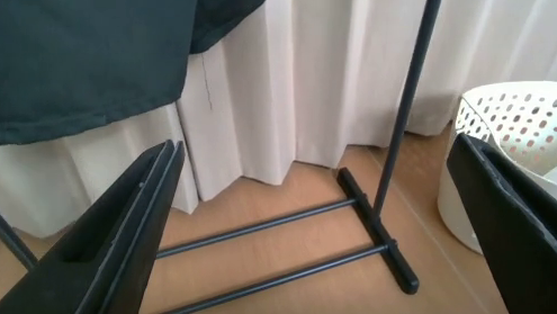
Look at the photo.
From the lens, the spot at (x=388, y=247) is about 919 mm away.
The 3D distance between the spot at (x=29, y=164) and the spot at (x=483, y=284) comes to 1089 mm.
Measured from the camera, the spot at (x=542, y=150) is 1004 mm away.
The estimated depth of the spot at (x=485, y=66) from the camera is 1106 mm.
